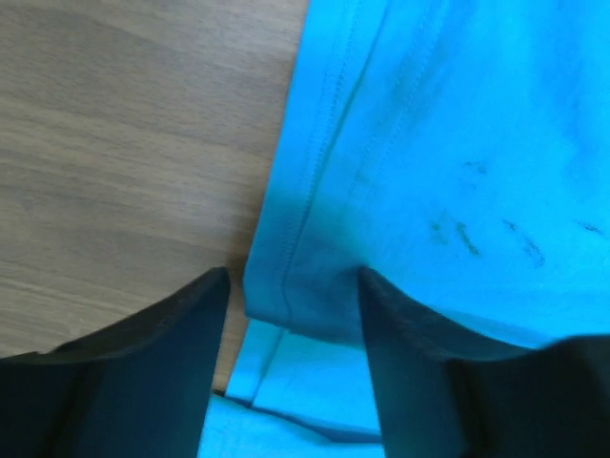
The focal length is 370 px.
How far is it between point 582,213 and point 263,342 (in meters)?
0.138

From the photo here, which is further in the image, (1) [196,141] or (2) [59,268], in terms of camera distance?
(2) [59,268]

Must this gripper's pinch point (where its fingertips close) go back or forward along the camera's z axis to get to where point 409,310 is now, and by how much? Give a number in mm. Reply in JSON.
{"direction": "back", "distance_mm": 53}

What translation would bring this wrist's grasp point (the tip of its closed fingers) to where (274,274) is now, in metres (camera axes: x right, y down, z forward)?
(-0.008, 0.000, 0.006)

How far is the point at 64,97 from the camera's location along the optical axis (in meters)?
0.136

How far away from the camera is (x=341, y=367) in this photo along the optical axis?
6.68 inches

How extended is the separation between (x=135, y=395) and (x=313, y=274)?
0.093m

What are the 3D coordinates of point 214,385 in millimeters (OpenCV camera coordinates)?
(-45, 74, 181)

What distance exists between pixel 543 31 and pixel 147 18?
0.131 m

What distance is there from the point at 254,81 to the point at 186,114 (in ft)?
0.093

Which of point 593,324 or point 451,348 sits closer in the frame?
point 451,348

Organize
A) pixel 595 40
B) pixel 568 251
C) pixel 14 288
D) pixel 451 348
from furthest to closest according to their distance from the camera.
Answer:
pixel 14 288 → pixel 568 251 → pixel 595 40 → pixel 451 348

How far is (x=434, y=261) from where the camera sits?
0.150 meters

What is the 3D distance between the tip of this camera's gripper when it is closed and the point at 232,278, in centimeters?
2.8

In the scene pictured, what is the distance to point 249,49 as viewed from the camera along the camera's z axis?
0.416 ft

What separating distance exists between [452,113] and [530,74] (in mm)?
27

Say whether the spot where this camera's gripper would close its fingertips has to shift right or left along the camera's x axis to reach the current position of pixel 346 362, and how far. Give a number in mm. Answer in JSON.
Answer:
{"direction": "right", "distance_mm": 23}

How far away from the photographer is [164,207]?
14.9 centimetres

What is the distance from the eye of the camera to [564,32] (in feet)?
0.390

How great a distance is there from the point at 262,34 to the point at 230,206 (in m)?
0.062

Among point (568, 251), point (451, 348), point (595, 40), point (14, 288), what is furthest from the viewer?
point (14, 288)

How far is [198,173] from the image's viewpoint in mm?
143

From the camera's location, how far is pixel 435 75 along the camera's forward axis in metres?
0.126

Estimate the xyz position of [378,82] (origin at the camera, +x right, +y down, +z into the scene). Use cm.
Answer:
(2.4, -5.2, 12.8)

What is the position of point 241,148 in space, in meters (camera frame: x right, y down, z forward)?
(-0.025, -0.032, 0.139)

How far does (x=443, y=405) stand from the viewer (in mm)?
60
